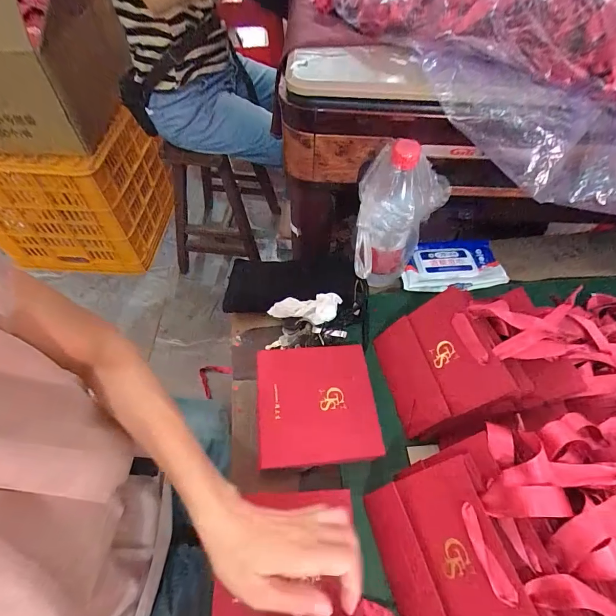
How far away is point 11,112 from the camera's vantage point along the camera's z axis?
0.794m

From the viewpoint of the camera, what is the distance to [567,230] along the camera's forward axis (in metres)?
0.617

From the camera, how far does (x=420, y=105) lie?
0.388 meters

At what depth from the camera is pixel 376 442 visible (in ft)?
1.292

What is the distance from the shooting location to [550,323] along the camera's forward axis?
39.1cm

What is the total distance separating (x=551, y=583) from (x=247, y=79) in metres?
1.085

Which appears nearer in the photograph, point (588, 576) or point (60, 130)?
point (588, 576)

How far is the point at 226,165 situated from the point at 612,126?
79.5cm

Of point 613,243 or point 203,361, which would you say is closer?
point 613,243

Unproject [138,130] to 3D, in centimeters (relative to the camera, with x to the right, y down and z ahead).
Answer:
(-49.8, -52.2, 102.7)

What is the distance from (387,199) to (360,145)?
7.3 centimetres

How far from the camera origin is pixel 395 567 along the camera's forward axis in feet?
1.076

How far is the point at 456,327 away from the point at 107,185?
37.99 inches

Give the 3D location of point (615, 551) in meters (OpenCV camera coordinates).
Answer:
(0.210, 0.167, 0.239)

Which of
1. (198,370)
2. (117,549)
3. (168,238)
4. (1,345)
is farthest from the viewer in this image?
(168,238)

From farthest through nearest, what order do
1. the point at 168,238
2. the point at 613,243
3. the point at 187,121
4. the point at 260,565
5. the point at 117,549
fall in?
the point at 168,238 → the point at 187,121 → the point at 613,243 → the point at 117,549 → the point at 260,565

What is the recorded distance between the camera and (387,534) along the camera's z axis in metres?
0.339

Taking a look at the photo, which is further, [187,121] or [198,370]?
[198,370]

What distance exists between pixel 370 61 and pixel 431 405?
417 mm

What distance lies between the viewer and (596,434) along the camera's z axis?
315 mm

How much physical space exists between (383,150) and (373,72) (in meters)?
0.097

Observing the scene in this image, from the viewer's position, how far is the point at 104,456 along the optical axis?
1.032ft

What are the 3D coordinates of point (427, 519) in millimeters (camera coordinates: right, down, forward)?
(110, 194, 321)
